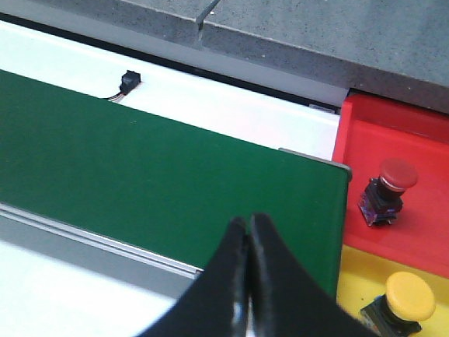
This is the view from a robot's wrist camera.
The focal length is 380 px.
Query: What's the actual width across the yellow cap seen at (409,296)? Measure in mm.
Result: 37
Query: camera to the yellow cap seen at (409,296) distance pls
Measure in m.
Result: 0.296
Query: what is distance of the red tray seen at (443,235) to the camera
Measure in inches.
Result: 16.9
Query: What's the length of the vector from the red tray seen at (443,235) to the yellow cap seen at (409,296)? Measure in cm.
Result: 16.5
